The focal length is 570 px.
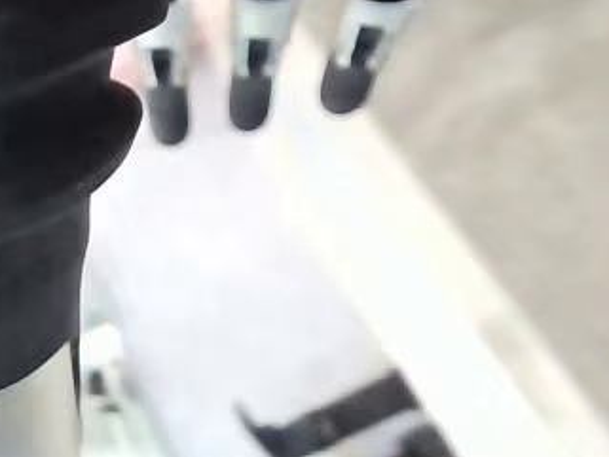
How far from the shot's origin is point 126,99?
69mm

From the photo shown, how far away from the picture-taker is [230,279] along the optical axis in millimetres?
749

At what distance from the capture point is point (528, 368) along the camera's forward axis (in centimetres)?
27.4

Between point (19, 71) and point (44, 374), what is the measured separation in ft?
0.156

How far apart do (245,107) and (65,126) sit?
110mm

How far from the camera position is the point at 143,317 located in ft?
2.467

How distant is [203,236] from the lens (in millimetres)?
767

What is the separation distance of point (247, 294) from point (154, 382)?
164 millimetres

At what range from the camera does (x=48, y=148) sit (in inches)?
2.29

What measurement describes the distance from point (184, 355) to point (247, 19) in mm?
655

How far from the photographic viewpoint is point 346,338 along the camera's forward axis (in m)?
0.717

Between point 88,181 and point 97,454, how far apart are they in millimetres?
755

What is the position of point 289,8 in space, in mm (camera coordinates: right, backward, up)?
(-3, -128, 50)

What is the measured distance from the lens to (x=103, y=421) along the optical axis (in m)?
0.727

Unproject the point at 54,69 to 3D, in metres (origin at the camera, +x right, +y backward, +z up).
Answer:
(-0.024, -0.052, 0.016)

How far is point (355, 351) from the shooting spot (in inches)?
28.07

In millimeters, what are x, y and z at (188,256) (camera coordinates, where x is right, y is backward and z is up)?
(-155, -763, -37)
